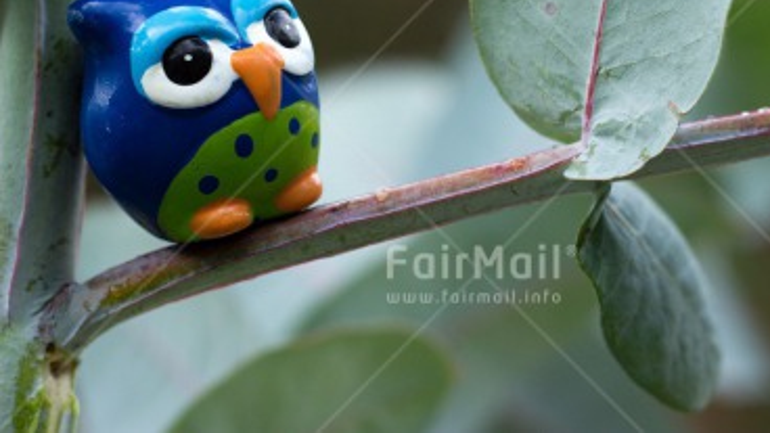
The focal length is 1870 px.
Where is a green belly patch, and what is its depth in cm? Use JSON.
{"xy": [243, 166], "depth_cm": 21.5}
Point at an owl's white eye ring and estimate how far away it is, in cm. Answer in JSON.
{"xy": [189, 74], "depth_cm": 21.4}
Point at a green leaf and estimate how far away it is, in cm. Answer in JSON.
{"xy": [651, 300], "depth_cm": 22.6}
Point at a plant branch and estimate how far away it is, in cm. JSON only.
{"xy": [432, 208], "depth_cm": 20.1}
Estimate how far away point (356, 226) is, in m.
0.202
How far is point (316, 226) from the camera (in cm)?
20.6
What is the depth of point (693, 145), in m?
0.207
